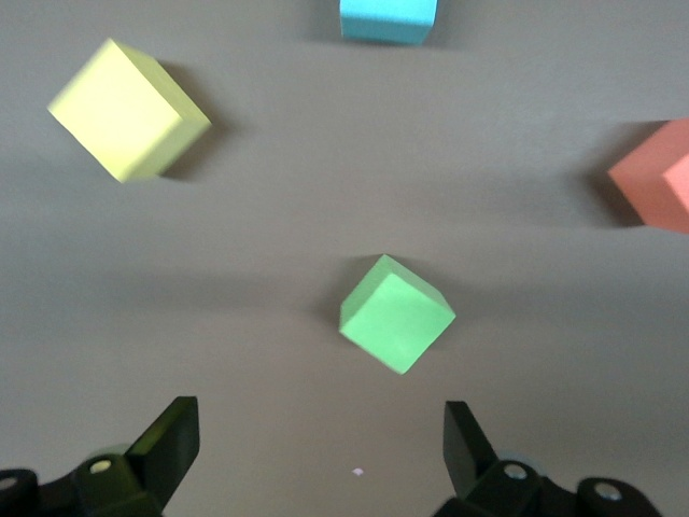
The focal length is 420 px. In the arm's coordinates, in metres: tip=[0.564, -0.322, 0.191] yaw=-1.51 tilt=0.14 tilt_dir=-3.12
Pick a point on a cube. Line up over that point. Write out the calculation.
Cube: pixel (125, 110)
Going straight down, the gripper lands at: (337, 282)
Gap right in the picture ≈ -0.133 m
Gap up in the picture ≈ 0.136 m
Picture right, in the arm's axes = (cos(yaw), sin(yaw)) = (cos(-1.51), sin(-1.51)) = (0.061, -0.998)
Picture up, in the arm's axes = (-sin(yaw), cos(yaw)) = (0.998, 0.061)
Move = gap right × picture right + gap up × picture up = -0.133 × (0.061, -0.998) + 0.136 × (0.998, 0.061) = (0.128, 0.141) m
New position = tip + move = (0.564, -0.322) + (0.128, 0.141) = (0.692, -0.181) m
Length of the move = √(0.128² + 0.141²) = 0.190 m
Lined up to begin with (within 0.02 m)? 0.190 ≥ 0.02, so no
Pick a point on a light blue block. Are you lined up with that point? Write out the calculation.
Light blue block: pixel (403, 22)
Going straight down, the gripper lands at: (337, 282)
Gap right in the picture ≈ 0.047 m
Gap up in the picture ≈ 0.186 m
Picture right, in the arm's axes = (cos(yaw), sin(yaw)) = (cos(-1.51), sin(-1.51)) = (0.061, -0.998)
Picture up, in the arm's axes = (-sin(yaw), cos(yaw)) = (0.998, 0.061)
Move = gap right × picture right + gap up × picture up = 0.047 × (0.061, -0.998) + 0.186 × (0.998, 0.061) = (0.188, -0.036) m
New position = tip + move = (0.564, -0.322) + (0.188, -0.036) = (0.752, -0.358) m
Length of the move = √(0.188² + (-0.036)²) = 0.191 m
Lined up (within 0.02 m)? 0.191 ≥ 0.02, so no
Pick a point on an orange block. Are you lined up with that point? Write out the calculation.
Orange block: pixel (651, 177)
Going straight down, the gripper lands at: (337, 282)
Gap right in the picture ≈ 0.223 m
Gap up in the picture ≈ 0.088 m
Picture right, in the arm's axes = (cos(yaw), sin(yaw)) = (cos(-1.51), sin(-1.51)) = (0.061, -0.998)
Picture up, in the arm's axes = (-sin(yaw), cos(yaw)) = (0.998, 0.061)
Move = gap right × picture right + gap up × picture up = 0.223 × (0.061, -0.998) + 0.088 × (0.998, 0.061) = (0.101, -0.217) m
New position = tip + move = (0.564, -0.322) + (0.101, -0.217) = (0.665, -0.539) m
Length of the move = √(0.101² + (-0.217)²) = 0.239 m
Lined up (within 0.02 m)? 0.239 ≥ 0.02, so no
